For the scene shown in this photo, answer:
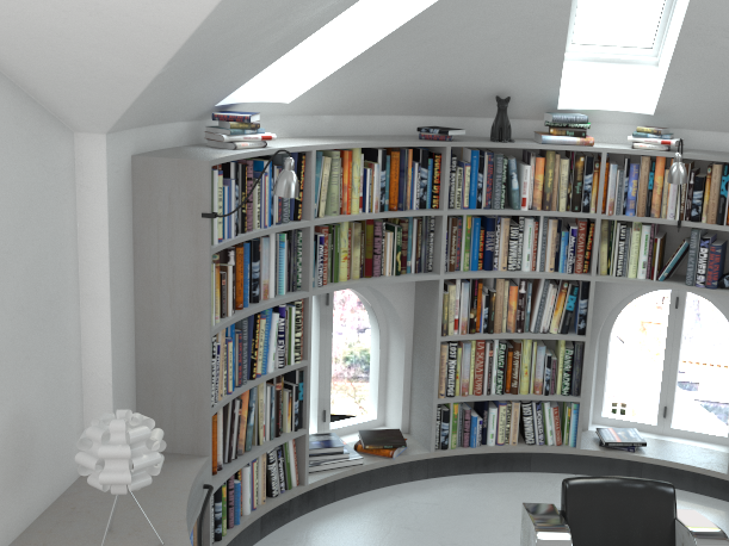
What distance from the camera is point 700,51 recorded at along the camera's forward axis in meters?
5.49

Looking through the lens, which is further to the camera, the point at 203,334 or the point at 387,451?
the point at 387,451

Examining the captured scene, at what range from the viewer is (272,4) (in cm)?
356

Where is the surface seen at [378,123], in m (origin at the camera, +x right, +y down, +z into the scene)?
(0.09, -0.87, 6.16)

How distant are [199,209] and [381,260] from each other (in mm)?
1602

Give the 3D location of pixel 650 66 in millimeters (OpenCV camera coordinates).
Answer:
(1687, -1222, 6149)

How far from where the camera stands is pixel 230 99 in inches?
206

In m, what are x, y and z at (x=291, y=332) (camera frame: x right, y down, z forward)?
(-0.38, 0.31, 5.59)

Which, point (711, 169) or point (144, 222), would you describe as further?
point (711, 169)

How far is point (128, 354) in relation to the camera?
481cm

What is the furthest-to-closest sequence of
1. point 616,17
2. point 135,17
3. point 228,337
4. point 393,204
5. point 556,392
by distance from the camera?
point 616,17, point 556,392, point 393,204, point 228,337, point 135,17

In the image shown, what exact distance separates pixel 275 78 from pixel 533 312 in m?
2.14

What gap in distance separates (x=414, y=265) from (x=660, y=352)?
2569 centimetres

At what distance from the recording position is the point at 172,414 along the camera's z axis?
492 centimetres

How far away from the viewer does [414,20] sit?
203 inches

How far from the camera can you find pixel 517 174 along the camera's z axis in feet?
20.2

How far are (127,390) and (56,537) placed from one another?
852 mm

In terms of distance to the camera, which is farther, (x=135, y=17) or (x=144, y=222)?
(x=144, y=222)

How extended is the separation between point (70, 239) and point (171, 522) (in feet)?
4.01

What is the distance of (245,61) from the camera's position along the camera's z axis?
4.57 m

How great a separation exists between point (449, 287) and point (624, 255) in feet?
3.56

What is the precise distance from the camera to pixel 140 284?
190 inches

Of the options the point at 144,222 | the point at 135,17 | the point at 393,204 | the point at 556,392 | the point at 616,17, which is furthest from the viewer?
the point at 616,17
